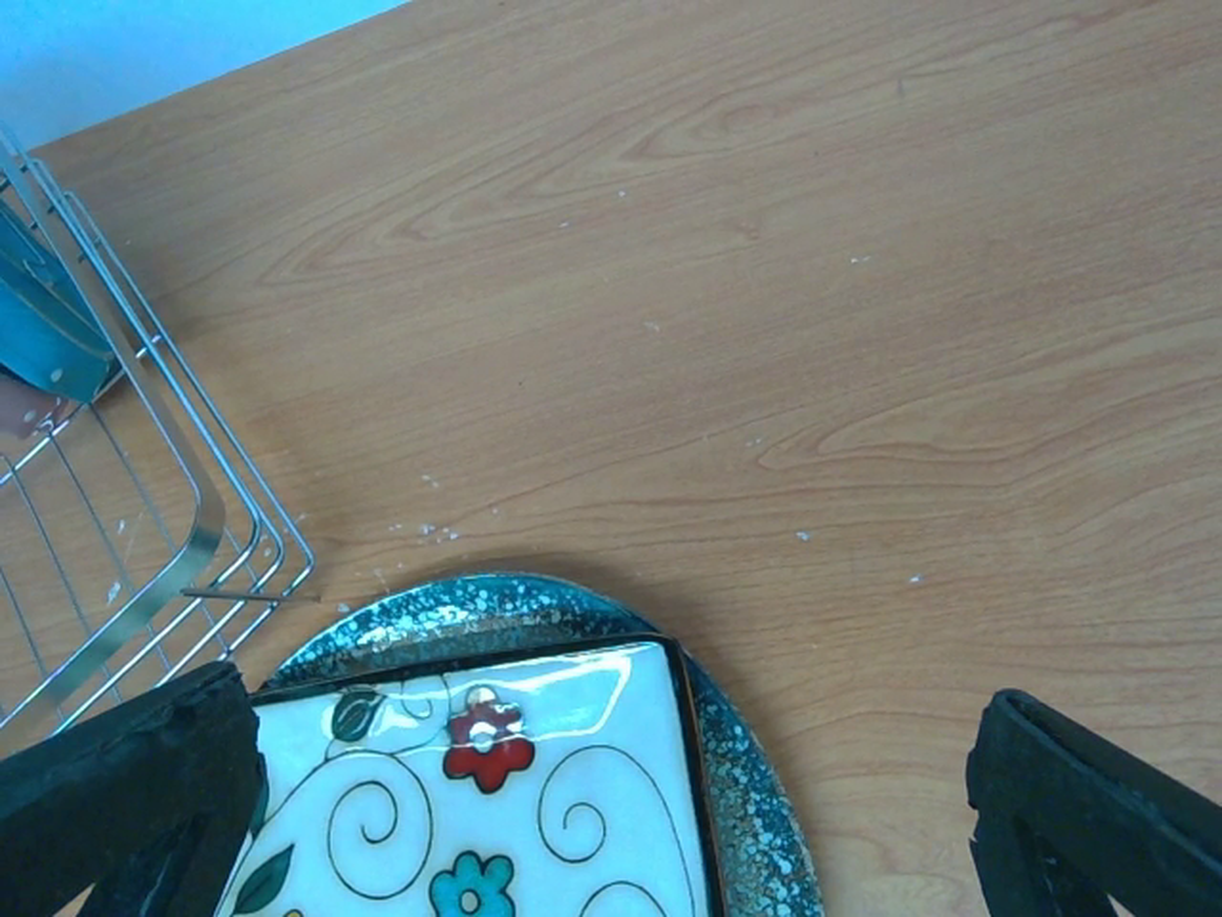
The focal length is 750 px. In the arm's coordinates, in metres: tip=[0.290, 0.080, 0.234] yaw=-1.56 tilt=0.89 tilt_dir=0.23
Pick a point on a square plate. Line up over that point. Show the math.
Square plate: pixel (516, 784)
Going straight down, the gripper lands at: (777, 733)
Offset right in the picture: about -0.098 m
Offset up in the picture: about -0.018 m
Picture right, in the arm's axes = (cos(yaw), sin(yaw)) = (cos(-1.56), sin(-1.56)) = (0.011, -1.000)
Picture up, in the arm's axes = (-sin(yaw), cos(yaw)) = (1.000, 0.011)
Move = offset right * picture right + offset up * picture up = -0.098 * (0.011, -1.000) + (-0.018) * (1.000, 0.011) = (-0.019, 0.098) m
Target = tip + move = (0.290, 0.080) + (-0.019, 0.098) = (0.271, 0.178) m
Length of the move = sqrt((-0.019)^2 + 0.098^2) = 0.100 m
Lined up to begin with (within 0.02 m)? 0.100 >= 0.02, so no
